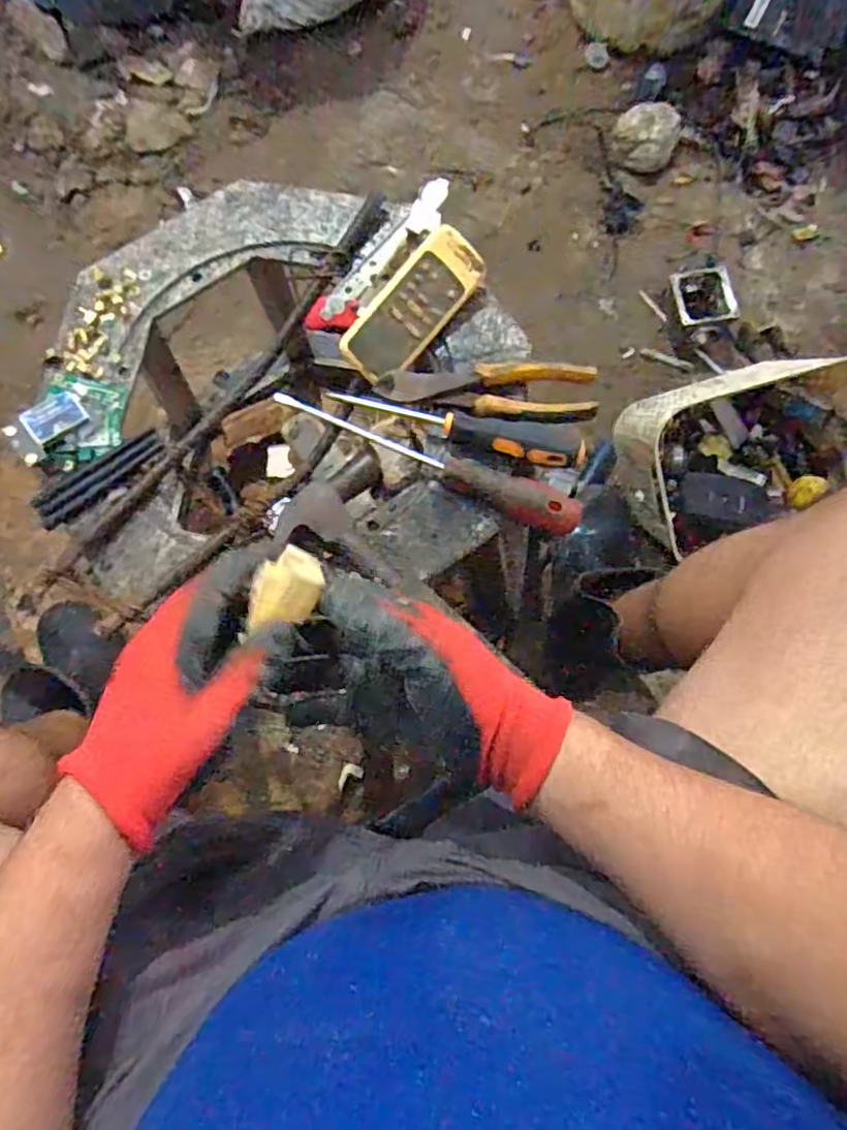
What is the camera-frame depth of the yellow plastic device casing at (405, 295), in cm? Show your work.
Edges: (469, 243), (358, 371)
True size parallel to the image plane: about 13.9 cm
Size in the image = sqrt((469 - 358)^2 + (371 - 243)^2) = 169 px
Focal length: about 670 px
Depth = focal length * true size / size in the image = 670 * 13.9 / 169 = 55.1 cm
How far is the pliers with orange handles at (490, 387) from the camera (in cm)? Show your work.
Edges: (375, 381), (593, 381)
True size parallel to the image plane: about 17.3 cm
Size in the image = 593 - 375 = 218 px
Depth = focal length * true size / size in the image = 670 * 17.3 / 218 = 53.2 cm
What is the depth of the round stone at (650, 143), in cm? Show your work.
Edges: (645, 102), (645, 175)
True size parallel to the image plane: about 10.7 cm
Size in the image = 175 - 102 = 73 px
Depth = focal length * true size / size in the image = 670 * 10.7 / 73 = 98.2 cm
